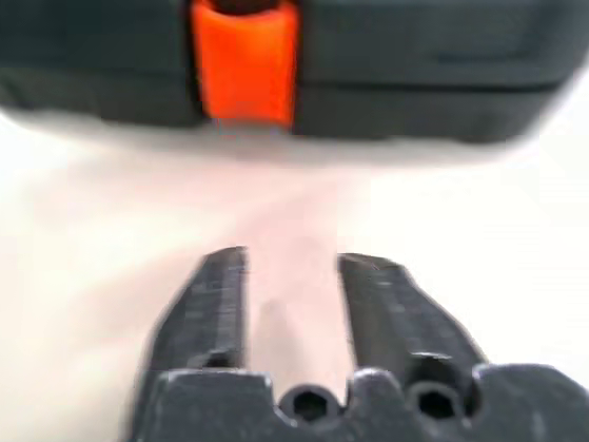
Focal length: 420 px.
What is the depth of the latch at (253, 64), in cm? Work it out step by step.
Actual size ≈ 3.1 cm
Opposite edges: (196, 64), (295, 64)
Size in the image = 295 − 196 = 99 px
Depth = focal length × actual size / size in the image = 420 × 3.1 / 99 = 13.2 cm
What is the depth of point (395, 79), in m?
0.127
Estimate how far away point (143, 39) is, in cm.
12.8
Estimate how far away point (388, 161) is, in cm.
15.5
